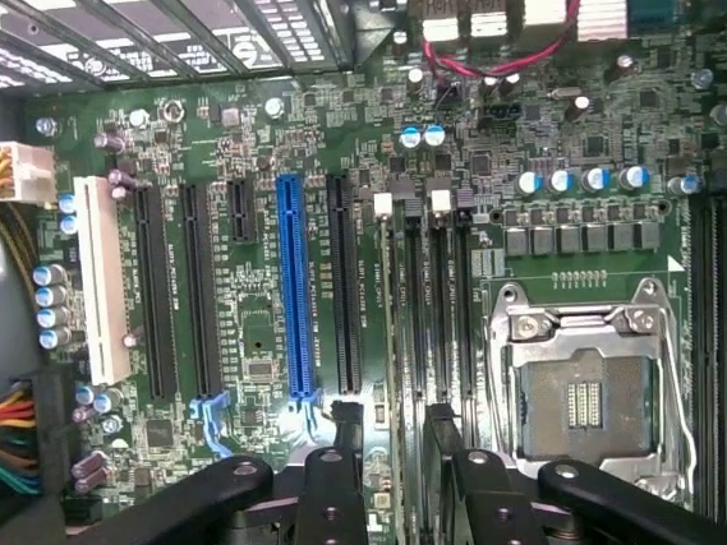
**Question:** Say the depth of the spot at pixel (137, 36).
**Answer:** About 164 millimetres.

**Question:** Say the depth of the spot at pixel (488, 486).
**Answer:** About 94 millimetres.

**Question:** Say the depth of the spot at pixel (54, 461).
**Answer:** About 209 millimetres.

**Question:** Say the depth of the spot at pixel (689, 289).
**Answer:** About 200 millimetres.

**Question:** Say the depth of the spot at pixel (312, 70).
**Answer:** About 204 millimetres.

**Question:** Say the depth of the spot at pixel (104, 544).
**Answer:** About 75 millimetres.

